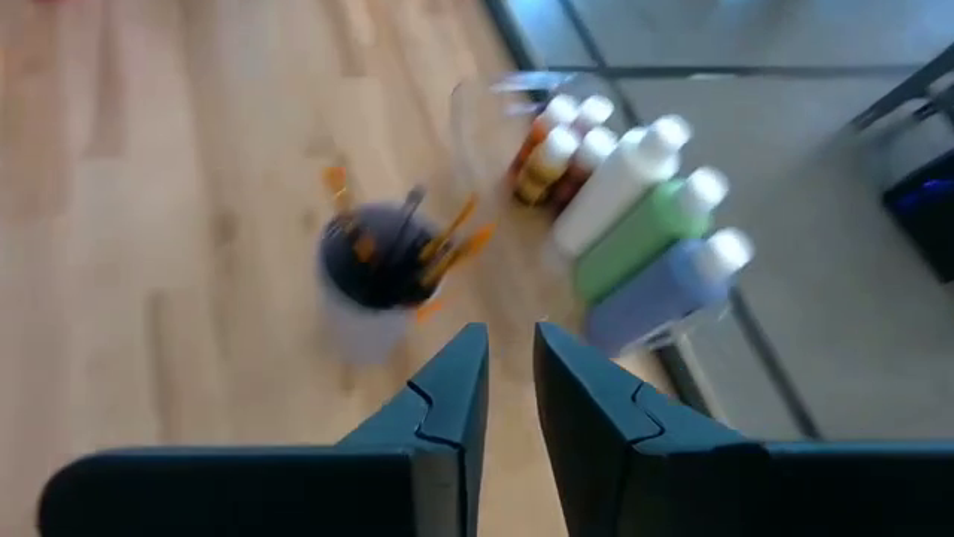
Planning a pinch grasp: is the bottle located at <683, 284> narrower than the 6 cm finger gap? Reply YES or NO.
YES.
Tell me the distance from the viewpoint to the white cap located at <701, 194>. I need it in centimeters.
33.3 cm.
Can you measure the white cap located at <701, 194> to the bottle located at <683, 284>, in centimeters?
6.3 cm.
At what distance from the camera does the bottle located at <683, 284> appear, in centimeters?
33.0 cm.
